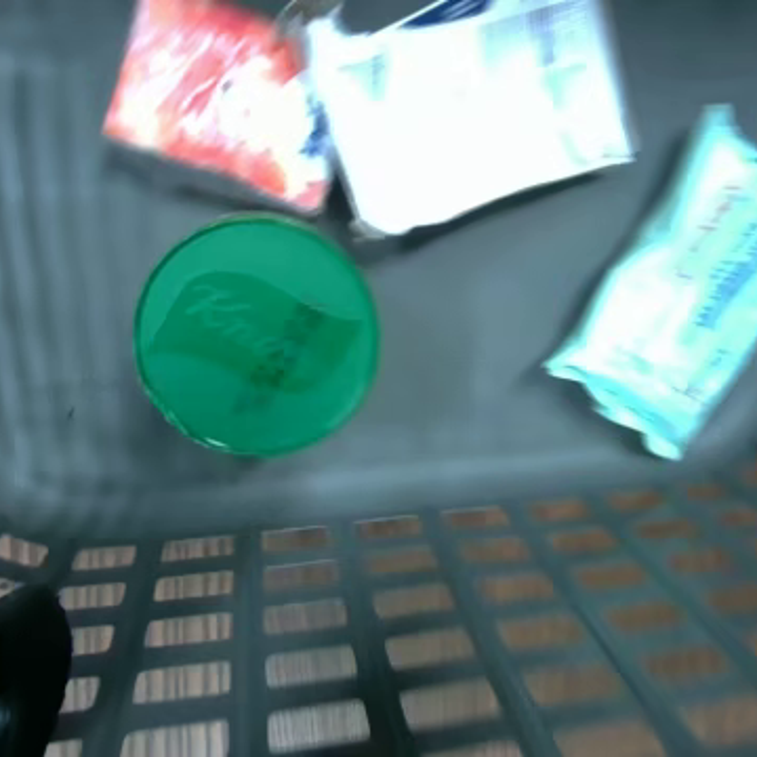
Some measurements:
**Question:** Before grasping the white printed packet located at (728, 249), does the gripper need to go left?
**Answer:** Nope

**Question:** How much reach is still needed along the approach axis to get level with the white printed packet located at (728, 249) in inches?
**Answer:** 7.6 inches

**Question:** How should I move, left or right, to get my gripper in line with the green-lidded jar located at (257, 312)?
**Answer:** Left

